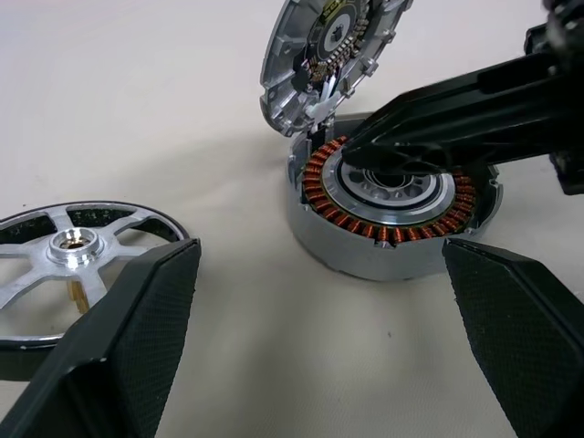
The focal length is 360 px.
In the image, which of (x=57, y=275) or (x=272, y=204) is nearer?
(x=57, y=275)

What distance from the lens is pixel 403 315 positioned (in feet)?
0.476

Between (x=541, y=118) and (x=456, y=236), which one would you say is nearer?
(x=541, y=118)

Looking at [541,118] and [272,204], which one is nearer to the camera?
[541,118]

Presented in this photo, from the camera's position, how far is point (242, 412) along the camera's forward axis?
113 millimetres

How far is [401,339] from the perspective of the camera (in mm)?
136

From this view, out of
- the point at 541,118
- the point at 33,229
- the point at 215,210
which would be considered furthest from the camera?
the point at 215,210

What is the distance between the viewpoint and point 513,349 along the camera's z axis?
2.82 inches

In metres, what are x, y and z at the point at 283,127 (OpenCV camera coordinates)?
(-0.004, -0.040, 0.157)

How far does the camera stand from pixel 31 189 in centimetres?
18.6

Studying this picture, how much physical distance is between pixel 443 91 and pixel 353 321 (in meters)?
0.091

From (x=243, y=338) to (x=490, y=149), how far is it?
10.8cm

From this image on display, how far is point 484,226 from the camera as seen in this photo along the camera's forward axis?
151mm

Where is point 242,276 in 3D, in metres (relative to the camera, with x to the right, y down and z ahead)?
(-0.022, 0.025, 0.157)

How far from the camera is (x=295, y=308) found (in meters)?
0.147

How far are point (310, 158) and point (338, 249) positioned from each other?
0.174 ft

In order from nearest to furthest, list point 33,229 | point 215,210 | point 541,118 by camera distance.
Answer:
point 541,118, point 33,229, point 215,210

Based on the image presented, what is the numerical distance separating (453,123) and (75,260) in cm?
14.0

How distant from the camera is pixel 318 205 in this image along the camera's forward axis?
0.526ft

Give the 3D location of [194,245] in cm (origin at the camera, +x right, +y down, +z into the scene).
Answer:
(-2.6, 0.7, 9.8)

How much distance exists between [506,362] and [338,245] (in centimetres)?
8.6

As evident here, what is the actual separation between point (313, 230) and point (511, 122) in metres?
0.084

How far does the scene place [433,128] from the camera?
12.1 centimetres
